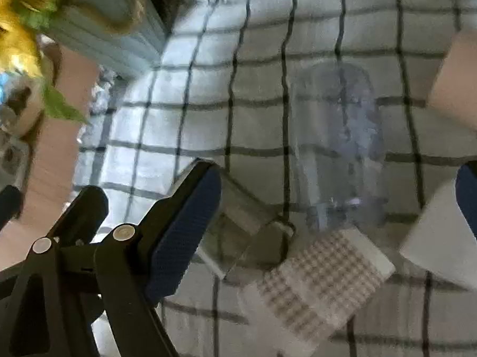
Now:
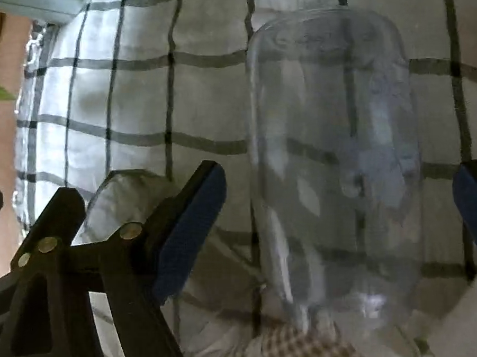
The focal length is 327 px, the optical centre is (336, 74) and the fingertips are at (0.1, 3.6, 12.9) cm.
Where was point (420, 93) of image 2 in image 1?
[385, 116]
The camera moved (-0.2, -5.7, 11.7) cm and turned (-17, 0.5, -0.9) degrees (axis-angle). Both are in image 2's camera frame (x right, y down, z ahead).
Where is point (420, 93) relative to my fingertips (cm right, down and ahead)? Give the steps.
In image 1: (385, 116)
Lens distortion: small
Corrected for the turn = (385, 116) rotated by (17, -0.5, 0.9) degrees = (382, 19)
Disparity in y = 19 - 93 = -74 px
Pixels from centre = 19 - 74 = -55 px
Depth = (focal length * move down - pixels from centre * move ahead) / disparity = (327 * (-5.7) - (-55) * 11.7) / (-74) = (-1863.9 - (-643.5)) / (-74) = -1220.4 / (-74) = 16.5 cm
Right of the camera = (x - centre x) * depth / focal length = (420 - 336) * 16.5 / 327 = 4.2 cm
Down from the camera = (y - centre y) * depth / focal length = (93 - 74) * 16.5 / 327 = 1.0 cm
Offset = (right, down, depth) - fingertips = (4.2, 1.0, 16.5) - (0.1, 3.6, 12.9) = (4.1, -2.6, 3.6) cm
Is that point where the fingertips would close? no
